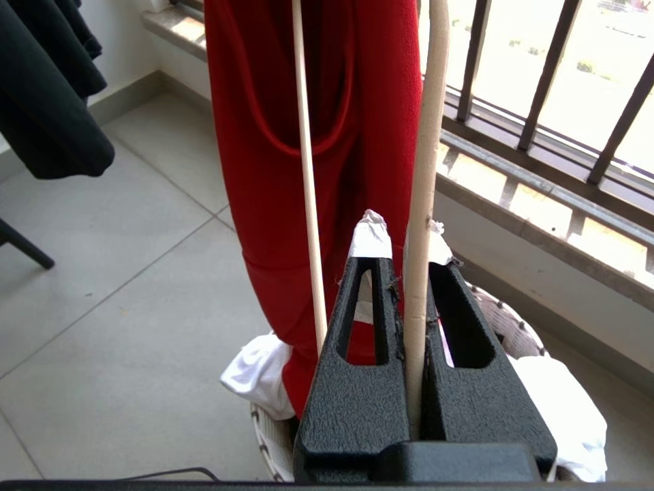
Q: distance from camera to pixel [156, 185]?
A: That's 1355mm.
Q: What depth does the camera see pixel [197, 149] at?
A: 1440mm from the camera.
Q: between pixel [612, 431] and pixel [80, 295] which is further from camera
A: That would be pixel [80, 295].
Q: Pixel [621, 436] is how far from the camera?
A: Around 790mm.
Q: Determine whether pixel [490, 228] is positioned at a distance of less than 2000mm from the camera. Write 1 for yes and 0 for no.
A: 1
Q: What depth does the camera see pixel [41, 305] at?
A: Somewhere near 1131mm.
